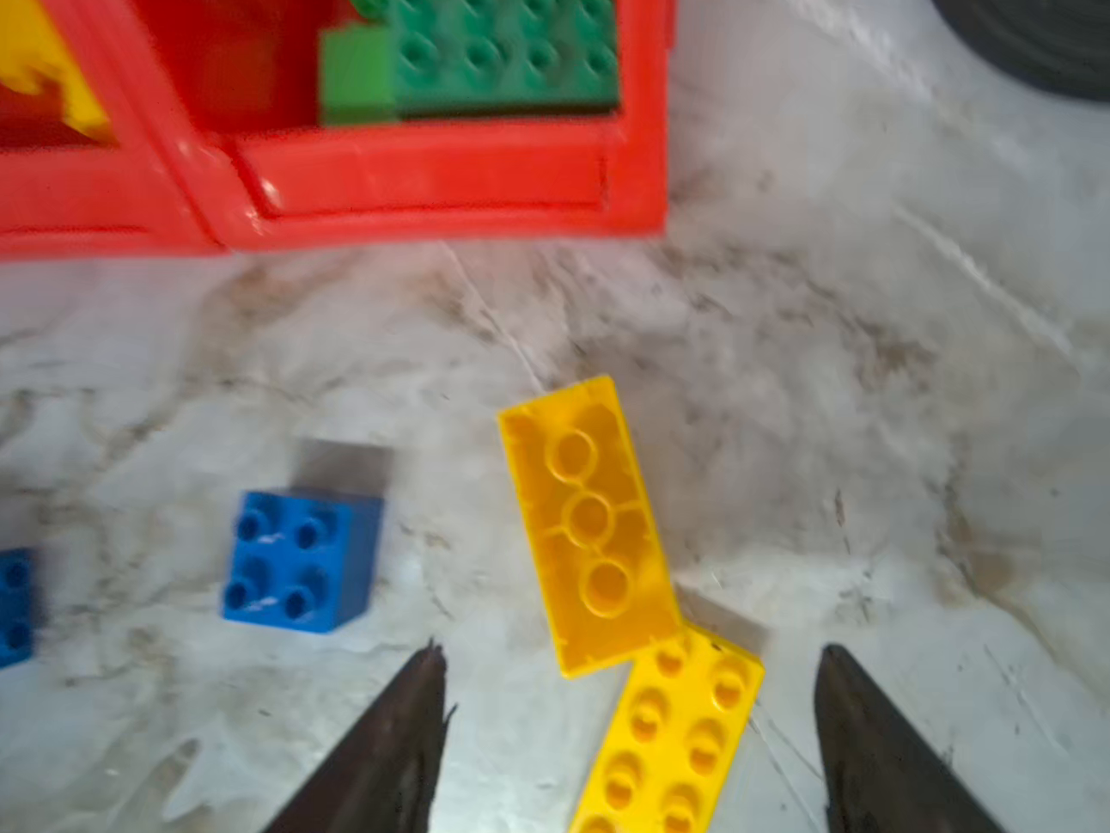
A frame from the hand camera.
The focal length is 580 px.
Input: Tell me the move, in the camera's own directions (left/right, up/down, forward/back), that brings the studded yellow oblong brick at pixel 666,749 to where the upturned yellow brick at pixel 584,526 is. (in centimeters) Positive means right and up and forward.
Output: [-2.1, 5.4, -0.1]
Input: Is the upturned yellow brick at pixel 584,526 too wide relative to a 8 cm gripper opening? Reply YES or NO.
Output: NO
